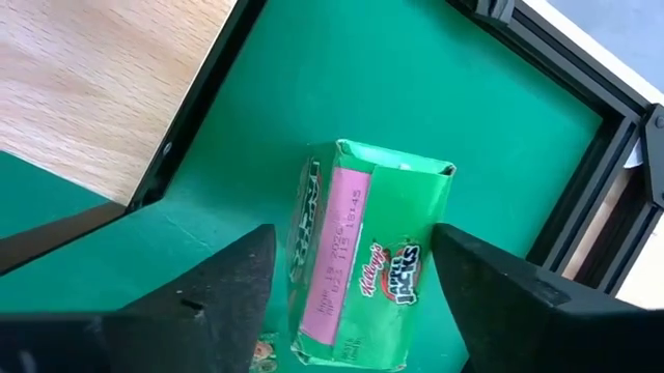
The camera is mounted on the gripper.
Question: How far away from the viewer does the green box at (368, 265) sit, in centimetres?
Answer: Around 10.3 centimetres.

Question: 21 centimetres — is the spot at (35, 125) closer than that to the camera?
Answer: Yes.

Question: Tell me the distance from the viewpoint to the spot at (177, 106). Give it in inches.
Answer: Around 6.4 inches.

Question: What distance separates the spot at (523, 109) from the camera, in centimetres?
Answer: Around 23.6 centimetres.

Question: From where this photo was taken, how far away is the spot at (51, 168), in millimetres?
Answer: Around 158 millimetres.

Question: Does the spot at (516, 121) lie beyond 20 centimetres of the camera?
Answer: Yes.

